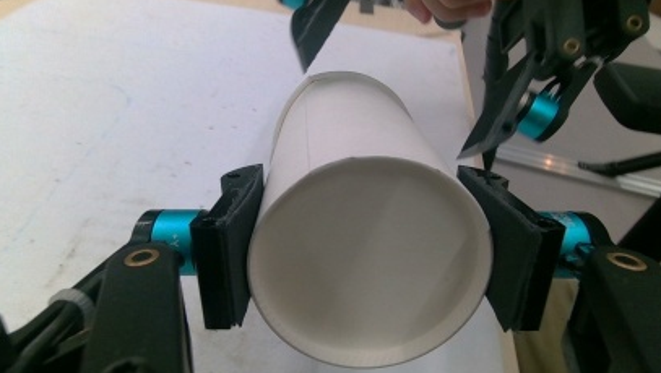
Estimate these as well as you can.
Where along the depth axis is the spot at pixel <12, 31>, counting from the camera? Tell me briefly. In this image, the depth of the spot at pixel <12, 31> is roughly 36.1cm.
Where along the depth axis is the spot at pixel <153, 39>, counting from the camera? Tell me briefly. In this image, the depth of the spot at pixel <153, 39> is roughly 37.6cm.
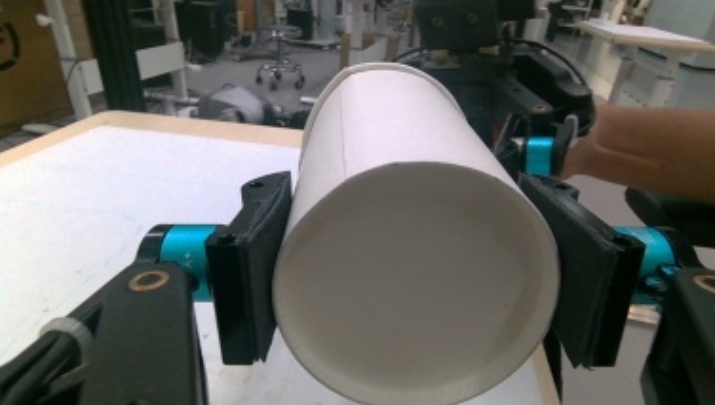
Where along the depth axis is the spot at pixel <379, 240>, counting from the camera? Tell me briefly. In this image, the depth of the spot at pixel <379, 240> is roughly 7.7cm.
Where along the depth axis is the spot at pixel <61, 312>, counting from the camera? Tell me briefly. In this image, the depth of the spot at pixel <61, 312> is roughly 26.3cm.
